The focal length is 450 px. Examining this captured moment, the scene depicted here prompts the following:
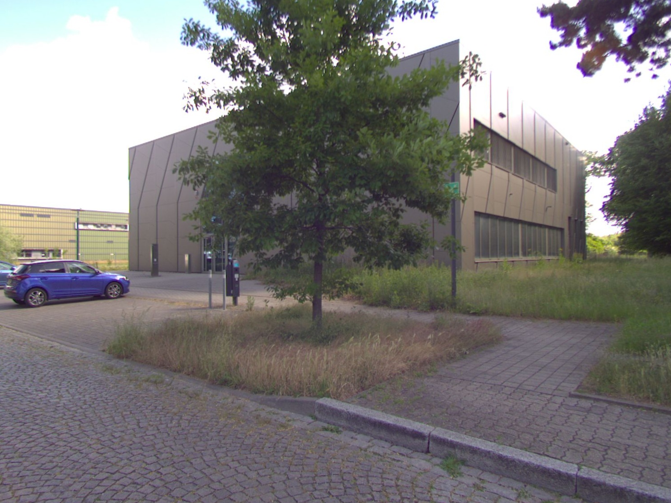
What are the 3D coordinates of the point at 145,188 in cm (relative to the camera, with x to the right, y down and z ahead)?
(-1479, -481, 3343)

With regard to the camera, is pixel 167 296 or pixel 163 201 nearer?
pixel 167 296

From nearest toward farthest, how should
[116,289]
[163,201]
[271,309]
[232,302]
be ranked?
1. [271,309]
2. [232,302]
3. [116,289]
4. [163,201]

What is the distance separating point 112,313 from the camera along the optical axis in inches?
485

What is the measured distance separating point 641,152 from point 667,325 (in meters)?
42.7

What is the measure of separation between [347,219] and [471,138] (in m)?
2.56

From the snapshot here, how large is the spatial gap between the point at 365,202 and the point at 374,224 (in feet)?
3.82

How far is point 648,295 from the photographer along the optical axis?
1310cm

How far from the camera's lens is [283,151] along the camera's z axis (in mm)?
6436

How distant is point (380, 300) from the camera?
12.7 meters

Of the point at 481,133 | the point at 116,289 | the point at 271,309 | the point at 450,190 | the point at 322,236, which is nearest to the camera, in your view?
the point at 450,190

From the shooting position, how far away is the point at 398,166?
5.78 meters

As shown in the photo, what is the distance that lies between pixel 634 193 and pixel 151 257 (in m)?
43.4

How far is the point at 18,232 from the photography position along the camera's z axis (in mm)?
73333

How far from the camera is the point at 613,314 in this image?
9.74 m

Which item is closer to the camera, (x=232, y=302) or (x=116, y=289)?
(x=232, y=302)

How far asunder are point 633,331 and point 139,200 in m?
33.6

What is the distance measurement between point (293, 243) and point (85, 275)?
10.9m

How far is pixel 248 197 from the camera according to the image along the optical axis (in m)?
7.31

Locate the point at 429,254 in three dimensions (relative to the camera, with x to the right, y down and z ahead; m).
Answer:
(1.80, 0.04, 8.90)

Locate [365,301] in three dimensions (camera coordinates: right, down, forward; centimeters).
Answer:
(87, 145, 1347)

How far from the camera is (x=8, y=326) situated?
10.3 metres

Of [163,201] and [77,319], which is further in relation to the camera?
[163,201]
